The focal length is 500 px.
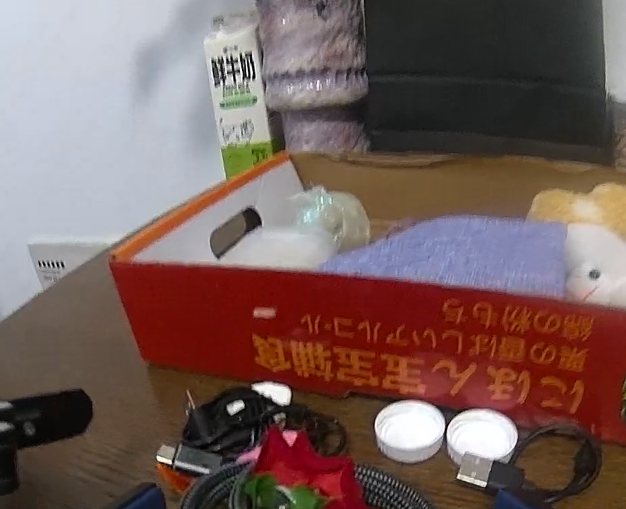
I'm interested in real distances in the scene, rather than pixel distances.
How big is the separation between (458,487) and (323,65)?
488 mm

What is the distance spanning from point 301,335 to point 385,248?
9.5 centimetres

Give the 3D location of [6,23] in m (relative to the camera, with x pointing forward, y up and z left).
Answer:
(0.922, 0.580, 0.694)

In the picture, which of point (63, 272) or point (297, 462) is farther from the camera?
point (63, 272)

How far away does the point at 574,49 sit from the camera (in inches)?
16.68

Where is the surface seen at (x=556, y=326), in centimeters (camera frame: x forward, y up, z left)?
(17.3, -2.4, -9.2)

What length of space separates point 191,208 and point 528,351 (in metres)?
0.231

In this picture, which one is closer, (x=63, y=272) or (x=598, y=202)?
(x=598, y=202)

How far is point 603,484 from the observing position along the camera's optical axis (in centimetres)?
16.6

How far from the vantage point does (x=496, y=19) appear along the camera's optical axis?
17.93 inches

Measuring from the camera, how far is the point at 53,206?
108.9cm

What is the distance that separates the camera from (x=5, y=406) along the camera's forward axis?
0.138 meters

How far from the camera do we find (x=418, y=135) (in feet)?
1.777

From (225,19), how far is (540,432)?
63.5cm

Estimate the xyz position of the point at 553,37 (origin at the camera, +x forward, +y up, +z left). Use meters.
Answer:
(0.431, 0.231, -0.230)

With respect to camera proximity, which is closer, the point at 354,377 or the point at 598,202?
the point at 354,377

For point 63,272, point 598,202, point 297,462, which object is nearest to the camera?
point 297,462

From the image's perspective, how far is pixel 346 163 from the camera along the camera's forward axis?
0.432 metres

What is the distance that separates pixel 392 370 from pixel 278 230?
154mm

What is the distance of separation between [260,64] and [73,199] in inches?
25.17

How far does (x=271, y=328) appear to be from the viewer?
23.3 cm

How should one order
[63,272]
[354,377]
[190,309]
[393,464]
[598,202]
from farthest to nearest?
[63,272] > [598,202] > [190,309] > [354,377] > [393,464]

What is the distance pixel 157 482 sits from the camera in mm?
201
